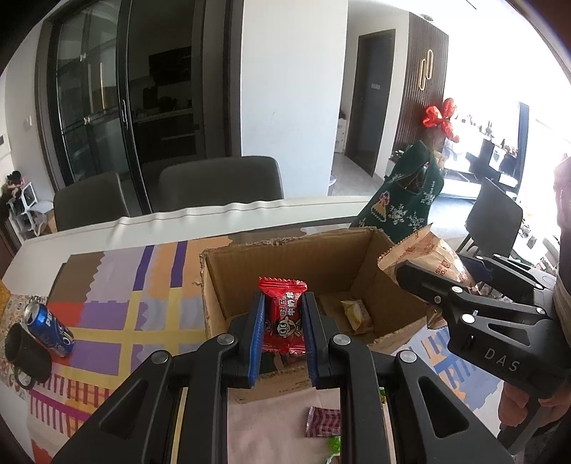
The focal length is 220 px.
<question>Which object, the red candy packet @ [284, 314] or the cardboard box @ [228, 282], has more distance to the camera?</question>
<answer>I'd go with the cardboard box.</answer>
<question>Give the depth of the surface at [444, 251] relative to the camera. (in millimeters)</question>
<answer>Its depth is about 126mm.</answer>
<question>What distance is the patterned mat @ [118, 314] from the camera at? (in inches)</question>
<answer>About 12.0in.</answer>
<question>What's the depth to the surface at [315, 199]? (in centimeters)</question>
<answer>Maybe 64.1cm.</answer>
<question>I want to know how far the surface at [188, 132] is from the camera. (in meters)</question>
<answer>Roughly 2.650m from the viewpoint.</answer>
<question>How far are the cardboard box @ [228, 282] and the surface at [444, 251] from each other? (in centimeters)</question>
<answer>roughly 23.8cm</answer>
